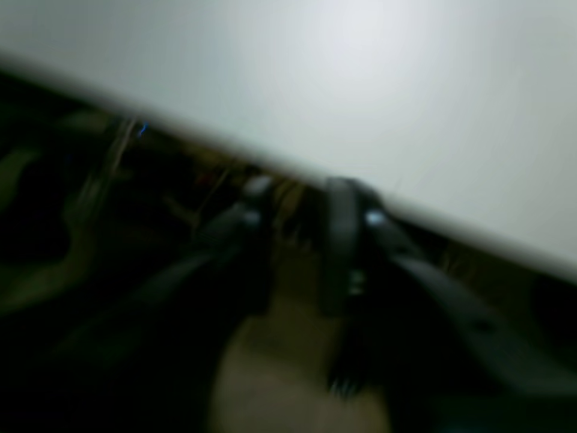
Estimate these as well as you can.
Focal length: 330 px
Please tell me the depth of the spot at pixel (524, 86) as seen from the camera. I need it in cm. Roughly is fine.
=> 16cm
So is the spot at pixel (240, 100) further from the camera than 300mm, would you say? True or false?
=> false
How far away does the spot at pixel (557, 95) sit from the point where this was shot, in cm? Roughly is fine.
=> 16cm
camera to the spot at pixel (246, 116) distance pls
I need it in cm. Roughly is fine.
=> 16cm
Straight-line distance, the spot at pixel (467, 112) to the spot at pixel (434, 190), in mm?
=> 42mm
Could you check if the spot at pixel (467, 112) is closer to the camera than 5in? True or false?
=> false
